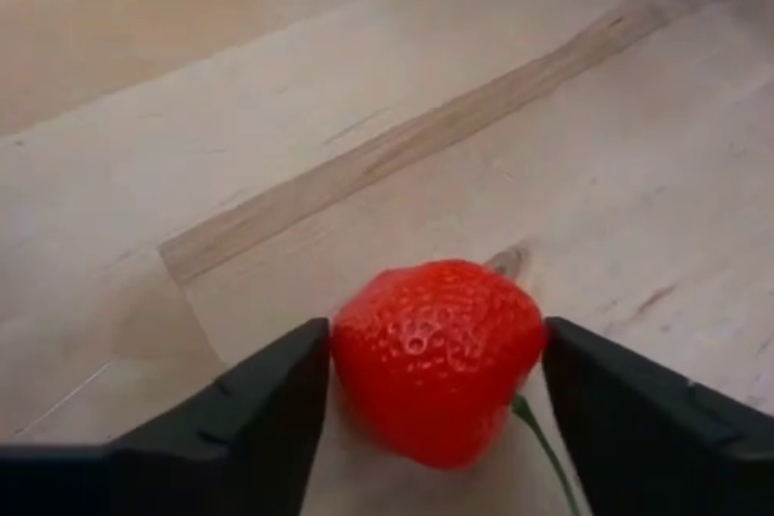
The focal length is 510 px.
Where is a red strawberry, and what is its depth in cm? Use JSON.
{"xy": [437, 344], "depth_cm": 9.3}
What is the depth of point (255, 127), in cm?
13.3
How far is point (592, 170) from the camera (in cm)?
14.3
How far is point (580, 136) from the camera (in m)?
0.147
